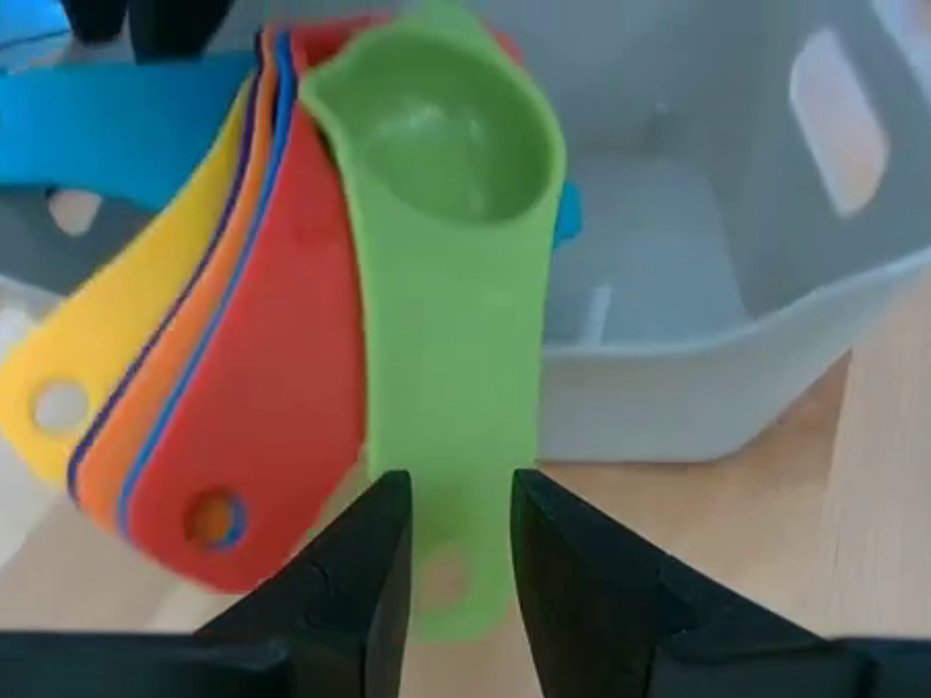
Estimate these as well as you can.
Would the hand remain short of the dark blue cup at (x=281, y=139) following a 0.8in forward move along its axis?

Yep

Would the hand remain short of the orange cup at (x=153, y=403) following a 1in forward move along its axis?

Nope

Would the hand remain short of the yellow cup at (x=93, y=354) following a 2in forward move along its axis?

Nope

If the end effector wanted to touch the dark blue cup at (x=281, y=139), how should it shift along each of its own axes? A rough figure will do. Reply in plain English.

The fingertips will meet the dark blue cup at (x=281, y=139) after a gripper-frame move of 3cm to the left, 6cm up and 4cm forward.

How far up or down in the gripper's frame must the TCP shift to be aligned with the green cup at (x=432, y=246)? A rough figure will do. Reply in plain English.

For the arm to point straight at the green cup at (x=432, y=246), its up/down shift in the gripper frame is 4cm up.

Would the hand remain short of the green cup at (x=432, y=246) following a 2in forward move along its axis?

Nope

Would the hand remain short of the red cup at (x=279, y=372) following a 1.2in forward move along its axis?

Nope

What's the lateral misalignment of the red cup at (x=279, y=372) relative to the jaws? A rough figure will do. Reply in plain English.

The off-center distance of the red cup at (x=279, y=372) from the gripper centerline is 3cm to the left.

